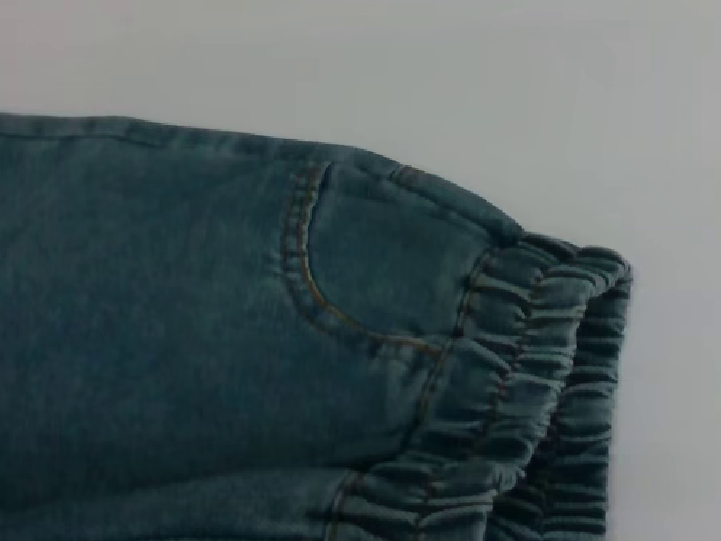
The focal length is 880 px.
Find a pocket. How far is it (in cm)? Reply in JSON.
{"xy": [379, 260], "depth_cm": 32.7}
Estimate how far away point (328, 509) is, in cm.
25.6
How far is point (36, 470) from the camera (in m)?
0.308
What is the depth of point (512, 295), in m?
0.297
